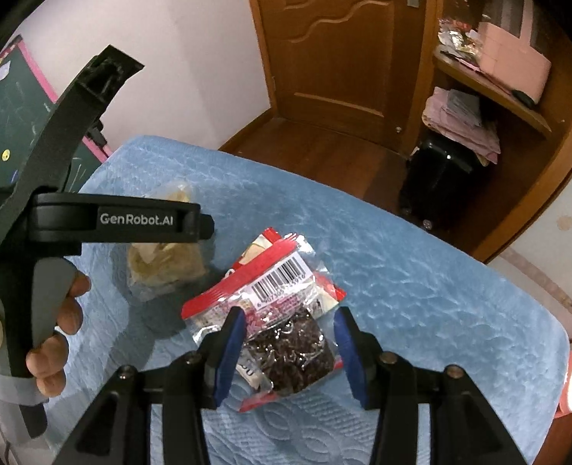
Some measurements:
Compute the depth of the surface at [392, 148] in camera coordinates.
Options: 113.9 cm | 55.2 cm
113.9 cm
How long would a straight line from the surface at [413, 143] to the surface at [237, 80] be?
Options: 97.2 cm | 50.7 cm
97.2 cm
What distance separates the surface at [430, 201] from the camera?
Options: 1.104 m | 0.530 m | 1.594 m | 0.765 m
0.765 m
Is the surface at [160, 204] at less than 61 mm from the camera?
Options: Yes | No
No
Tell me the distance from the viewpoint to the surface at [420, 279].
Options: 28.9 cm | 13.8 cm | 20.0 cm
13.8 cm
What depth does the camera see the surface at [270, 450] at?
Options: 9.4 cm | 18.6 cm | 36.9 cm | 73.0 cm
9.4 cm
